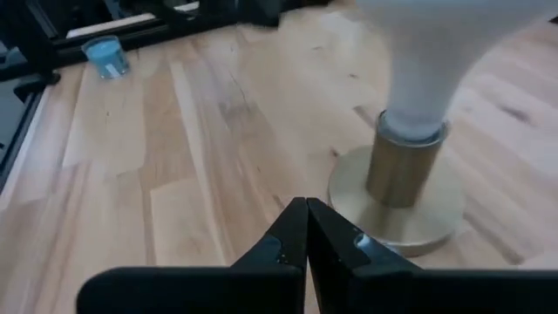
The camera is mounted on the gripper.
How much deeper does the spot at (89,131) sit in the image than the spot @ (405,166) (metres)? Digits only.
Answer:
0.159
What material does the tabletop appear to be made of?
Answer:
Light wood
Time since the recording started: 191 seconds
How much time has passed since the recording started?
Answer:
191 seconds have passed since the recording started.
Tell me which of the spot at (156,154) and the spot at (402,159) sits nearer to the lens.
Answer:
spot at (402,159)
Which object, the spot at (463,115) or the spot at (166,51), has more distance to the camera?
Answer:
spot at (166,51)
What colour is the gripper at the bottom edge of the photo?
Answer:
Black
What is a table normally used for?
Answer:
It gives a flat, raised surface for placing things or working on.
